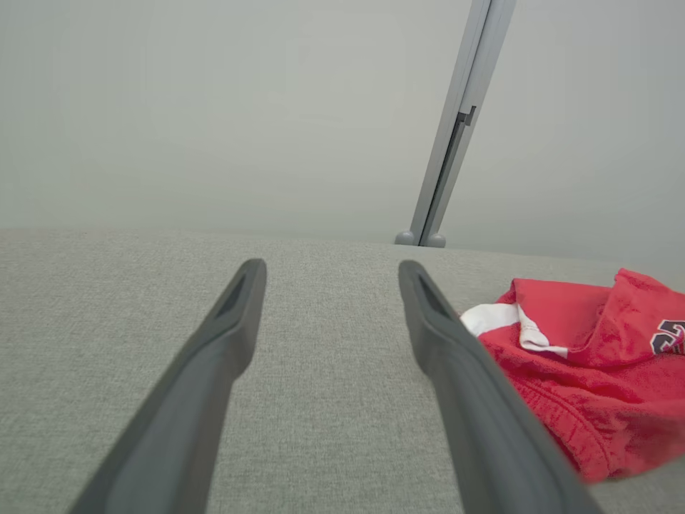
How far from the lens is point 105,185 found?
2.114 feet

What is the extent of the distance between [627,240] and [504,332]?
76.2 cm

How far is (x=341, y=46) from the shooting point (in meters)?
0.548

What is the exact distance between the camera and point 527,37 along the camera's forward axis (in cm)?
55.9

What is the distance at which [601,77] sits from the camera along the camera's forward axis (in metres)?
0.597

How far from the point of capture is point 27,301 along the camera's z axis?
27.3 cm

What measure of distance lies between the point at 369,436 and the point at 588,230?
31.12 inches

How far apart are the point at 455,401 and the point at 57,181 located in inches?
31.68

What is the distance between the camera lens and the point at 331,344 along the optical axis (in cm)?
26.8

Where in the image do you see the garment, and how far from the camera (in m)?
[630,370], 0.220 m

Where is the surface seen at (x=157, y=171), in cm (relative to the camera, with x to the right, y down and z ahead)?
(-34.0, -15.7, 63.6)

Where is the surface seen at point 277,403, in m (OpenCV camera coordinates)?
(-0.040, 0.092, 0.222)

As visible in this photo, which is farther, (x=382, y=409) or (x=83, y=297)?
(x=83, y=297)

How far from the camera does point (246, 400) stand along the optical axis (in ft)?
0.726

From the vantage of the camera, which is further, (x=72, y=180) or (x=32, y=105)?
(x=72, y=180)

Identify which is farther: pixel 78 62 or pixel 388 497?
pixel 78 62

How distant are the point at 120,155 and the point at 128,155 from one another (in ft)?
0.046

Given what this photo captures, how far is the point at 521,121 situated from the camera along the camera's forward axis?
634 millimetres
